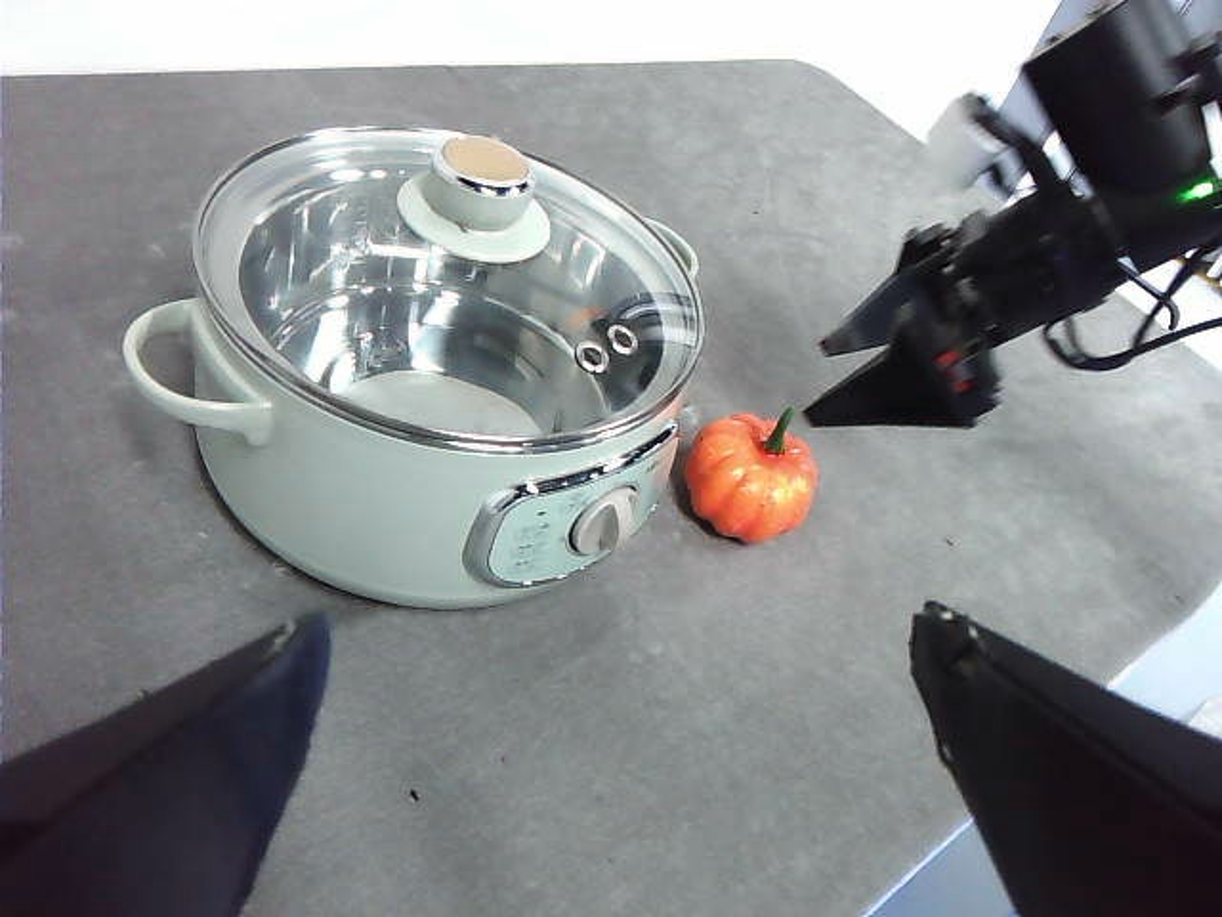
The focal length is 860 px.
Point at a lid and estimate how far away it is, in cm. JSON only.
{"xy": [443, 287], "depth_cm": 50.0}
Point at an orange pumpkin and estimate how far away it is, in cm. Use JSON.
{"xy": [749, 472], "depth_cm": 51.6}
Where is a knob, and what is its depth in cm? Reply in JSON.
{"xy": [604, 524], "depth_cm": 40.5}
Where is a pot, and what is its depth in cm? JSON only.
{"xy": [443, 339], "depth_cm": 53.0}
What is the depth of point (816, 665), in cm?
49.3
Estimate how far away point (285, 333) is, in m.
0.445
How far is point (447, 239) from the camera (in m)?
0.390
